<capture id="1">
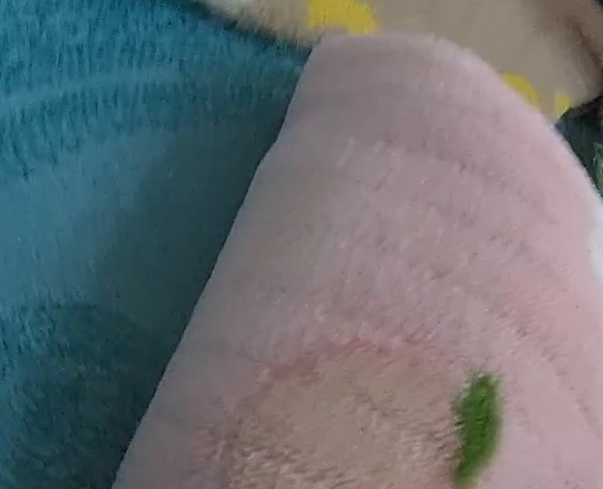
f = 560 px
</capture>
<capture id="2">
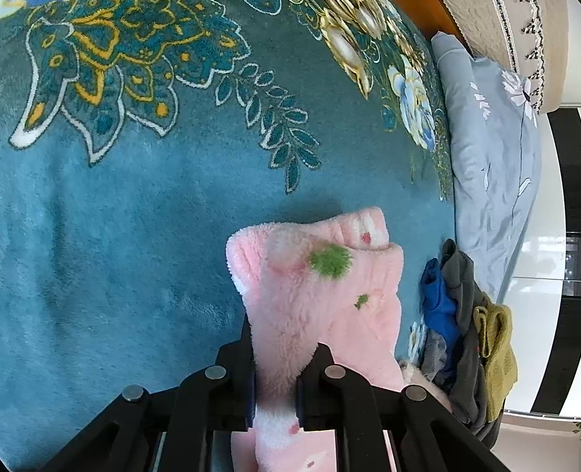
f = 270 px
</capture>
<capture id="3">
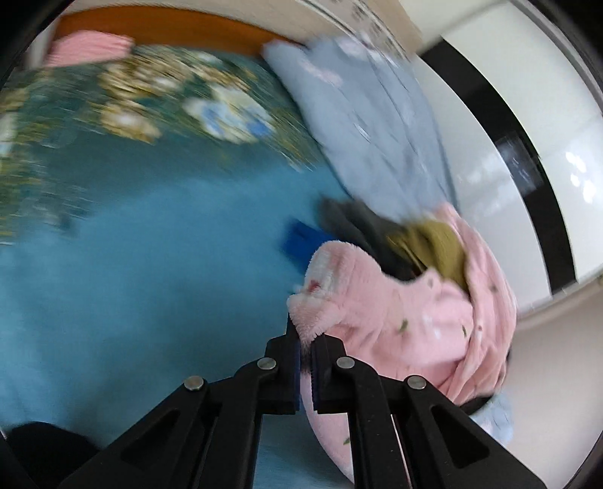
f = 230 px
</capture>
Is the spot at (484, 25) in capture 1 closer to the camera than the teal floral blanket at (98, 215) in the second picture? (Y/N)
N.

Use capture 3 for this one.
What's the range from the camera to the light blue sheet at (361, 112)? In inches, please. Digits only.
22.3

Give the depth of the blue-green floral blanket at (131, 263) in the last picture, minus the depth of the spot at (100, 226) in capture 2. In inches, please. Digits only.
4.1

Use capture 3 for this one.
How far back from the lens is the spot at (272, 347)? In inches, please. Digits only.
3.7

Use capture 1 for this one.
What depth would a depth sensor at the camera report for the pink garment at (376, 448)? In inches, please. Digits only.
3.3

